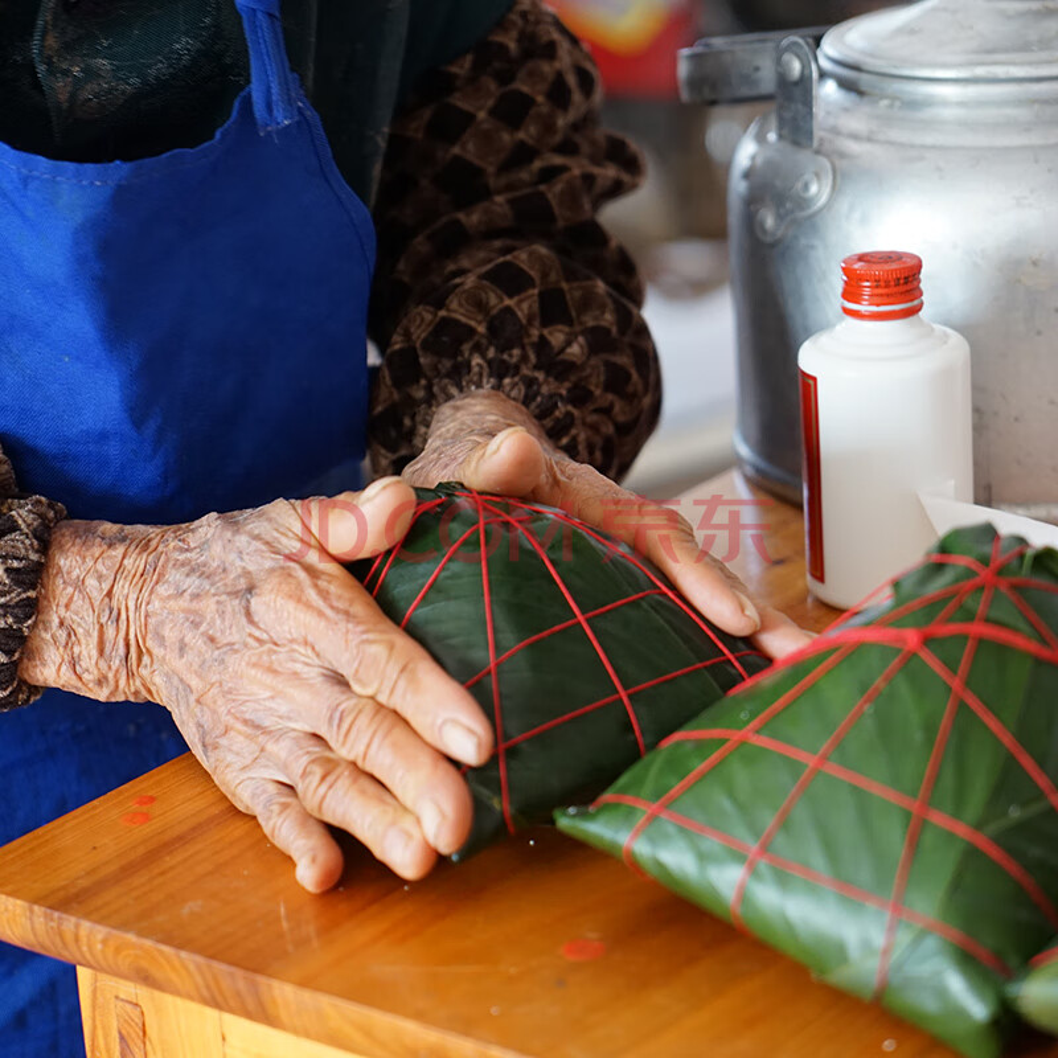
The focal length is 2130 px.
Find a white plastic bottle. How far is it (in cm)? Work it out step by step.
Location: (880, 429)
Opposite edges: (858, 601), (898, 254)
Apparent size = √((898 − 858)² + (601 − 254)²) = 349 px
Physical size ≈ 15.3 cm
Depth = focal length × physical size / apparent size = 2130 × 15.3 / 349 = 93.4 cm
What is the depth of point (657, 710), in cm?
80.0
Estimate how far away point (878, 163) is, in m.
0.990
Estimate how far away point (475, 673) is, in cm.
79.1
